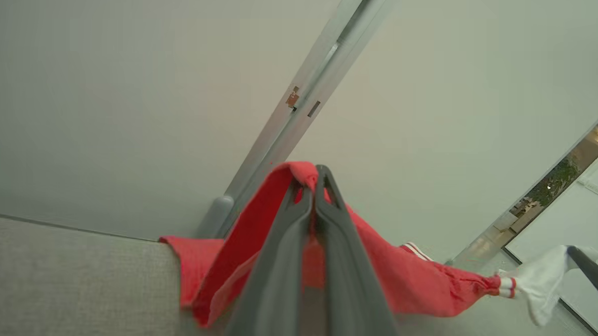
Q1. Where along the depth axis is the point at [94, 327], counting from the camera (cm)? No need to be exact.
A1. 14 cm

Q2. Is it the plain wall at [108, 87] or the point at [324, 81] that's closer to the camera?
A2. the plain wall at [108, 87]

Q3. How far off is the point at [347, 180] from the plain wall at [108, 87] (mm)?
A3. 471 mm

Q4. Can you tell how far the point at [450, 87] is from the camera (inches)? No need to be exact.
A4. 20 in

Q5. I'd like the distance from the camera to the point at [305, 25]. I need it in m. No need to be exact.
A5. 0.38 m

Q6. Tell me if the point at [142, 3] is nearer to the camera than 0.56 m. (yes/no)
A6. yes

